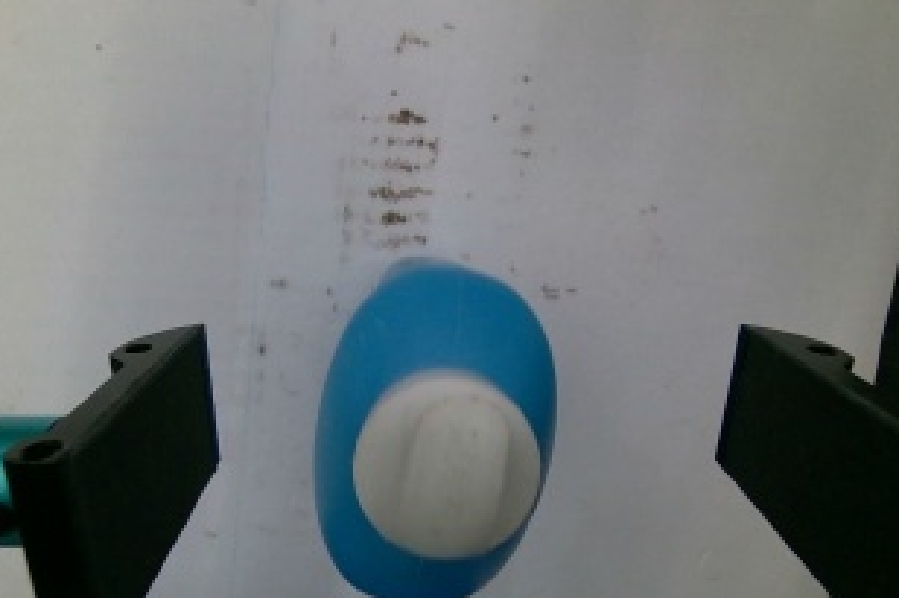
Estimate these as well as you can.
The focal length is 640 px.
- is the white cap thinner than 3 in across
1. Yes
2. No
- 1
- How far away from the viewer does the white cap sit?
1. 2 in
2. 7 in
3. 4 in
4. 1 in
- 3
